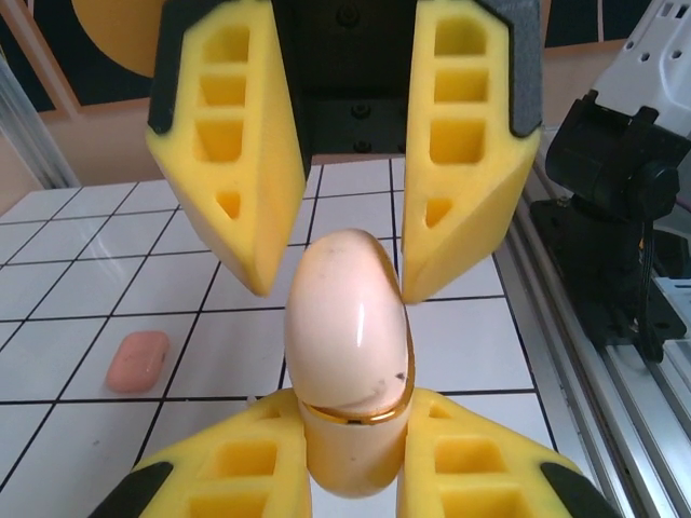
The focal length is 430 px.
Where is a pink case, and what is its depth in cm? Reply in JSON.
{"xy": [138, 362], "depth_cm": 36.7}
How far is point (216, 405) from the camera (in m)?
0.35
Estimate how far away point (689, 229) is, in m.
0.44
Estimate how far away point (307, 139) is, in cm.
14.6
